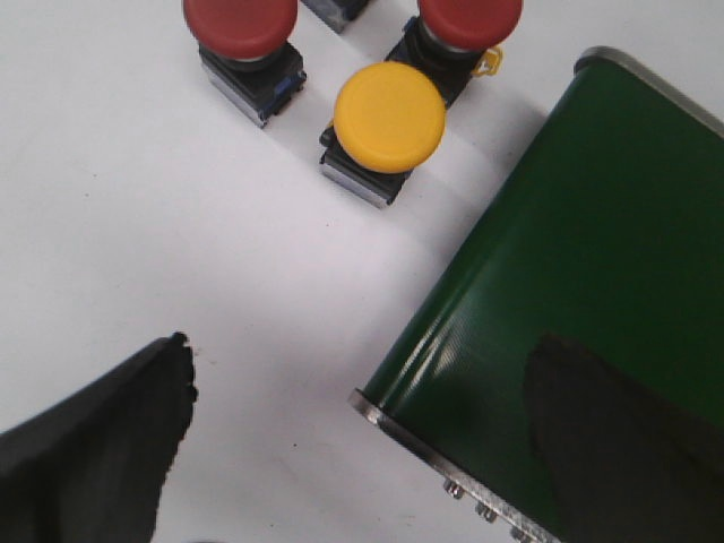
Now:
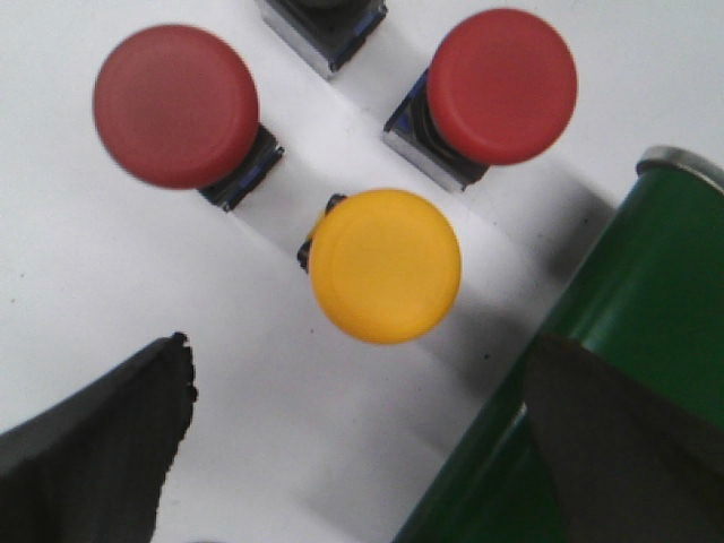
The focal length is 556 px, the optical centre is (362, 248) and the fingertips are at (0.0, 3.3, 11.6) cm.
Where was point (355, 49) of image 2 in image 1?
[361, 6]
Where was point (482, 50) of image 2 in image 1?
out of view
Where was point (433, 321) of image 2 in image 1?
[423, 154]
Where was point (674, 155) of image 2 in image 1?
[601, 51]
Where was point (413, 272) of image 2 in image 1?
[409, 117]
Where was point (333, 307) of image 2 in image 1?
[350, 140]
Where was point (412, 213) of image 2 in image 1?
[408, 76]
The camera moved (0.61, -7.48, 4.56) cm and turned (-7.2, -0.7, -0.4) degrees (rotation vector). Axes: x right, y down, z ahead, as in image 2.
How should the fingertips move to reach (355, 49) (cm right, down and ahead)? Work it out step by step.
Same point in image 1: (361, 6)
Lens distortion: small
With the camera's turn undone = (361, 6) rotated by (7.2, 0.7, 0.4) degrees = (370, -82)
Parallax in y = -82 - 49 = -131 px
Pixels from centre = -82 - 248 = -330 px
Depth = (focal length * move down - pixels from centre * move ahead) / parallax = (556 * (-7.48) - (-330) * 4.56) / (-131) = (-4158.88 - (-1504.8)) / (-131) = -2654.08 / (-131) = 20.3 cm
Right of the camera = (x - centre x) * depth / focal length = (355 - 362) * 20.3 / 556 = -0.3 cm
Down from the camera = (y - centre y) * depth / focal length = (49 - 248) * 20.3 / 556 = -7.3 cm
From the fingertips = (right, down, depth) - fingertips = (-0.3, -7.3, 20.3) - (0.0, 3.3, 11.6) = (-0.3, -10.6, 8.7) cm
Between the fingers? no
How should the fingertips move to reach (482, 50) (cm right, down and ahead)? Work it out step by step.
Same point in image 1: out of view, so can't triangulate
Depth ≈ 14.2 cm
Right of the camera = (x - centre x) * depth / focal length = (482 - 362) * 14.2 / 556 = 3.1 cm
Down from the camera = (y - centre y) * depth / focal length = (50 - 248) * 14.2 / 556 = -5.1 cm
From the fingertips = (right, down, depth) - fingertips = (3.1, -5.1, 14.2) - (0.0, 3.3, 11.6) = (3.1, -8.4, 2.6) cm
Between the fingers? no
